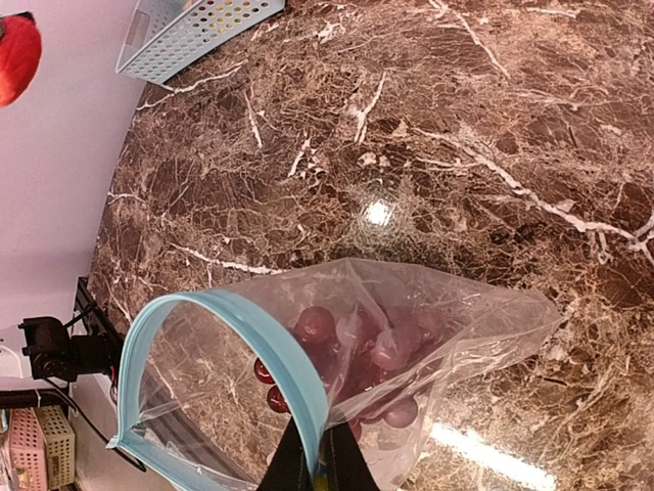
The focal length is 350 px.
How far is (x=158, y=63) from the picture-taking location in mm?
435

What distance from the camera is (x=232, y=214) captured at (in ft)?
1.165

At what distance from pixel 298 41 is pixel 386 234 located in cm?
24.0

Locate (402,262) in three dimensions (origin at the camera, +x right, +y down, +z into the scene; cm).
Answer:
(6.2, 1.2, 25.0)

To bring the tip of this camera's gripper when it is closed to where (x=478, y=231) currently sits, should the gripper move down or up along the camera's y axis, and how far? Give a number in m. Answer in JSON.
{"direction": "up", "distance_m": 0.062}

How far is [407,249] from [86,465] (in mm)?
826

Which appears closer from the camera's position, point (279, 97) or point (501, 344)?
point (501, 344)

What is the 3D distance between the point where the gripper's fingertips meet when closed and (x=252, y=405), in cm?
24.9

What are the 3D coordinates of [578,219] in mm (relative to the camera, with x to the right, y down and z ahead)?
(170, -17, 184)

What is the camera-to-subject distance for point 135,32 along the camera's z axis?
45.4cm

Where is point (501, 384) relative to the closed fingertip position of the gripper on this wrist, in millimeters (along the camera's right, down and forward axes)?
(122, 40, 106)

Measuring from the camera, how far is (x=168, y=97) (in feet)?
1.567

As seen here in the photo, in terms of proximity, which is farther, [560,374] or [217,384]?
[217,384]

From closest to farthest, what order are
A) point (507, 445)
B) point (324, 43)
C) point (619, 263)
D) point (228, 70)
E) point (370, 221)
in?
point (619, 263) < point (507, 445) < point (370, 221) < point (324, 43) < point (228, 70)

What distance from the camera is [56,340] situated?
0.383 meters

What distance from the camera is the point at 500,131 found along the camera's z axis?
21.9cm

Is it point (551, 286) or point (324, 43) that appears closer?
point (551, 286)

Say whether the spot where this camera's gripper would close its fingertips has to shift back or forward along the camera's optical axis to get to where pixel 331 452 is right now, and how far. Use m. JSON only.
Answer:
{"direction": "back", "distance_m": 0.024}

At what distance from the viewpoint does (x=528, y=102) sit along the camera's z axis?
0.207m

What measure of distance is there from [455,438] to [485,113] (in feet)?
0.774

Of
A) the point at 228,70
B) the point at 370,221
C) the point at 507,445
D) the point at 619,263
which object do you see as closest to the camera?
the point at 619,263

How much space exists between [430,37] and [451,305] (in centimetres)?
22.1

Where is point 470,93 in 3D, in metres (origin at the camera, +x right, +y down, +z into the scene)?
(0.117, -0.116, 0.233)

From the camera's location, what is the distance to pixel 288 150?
0.323m

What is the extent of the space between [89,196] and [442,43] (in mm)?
635

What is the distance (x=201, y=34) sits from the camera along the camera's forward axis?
1.262ft

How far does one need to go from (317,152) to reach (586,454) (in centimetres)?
32.1
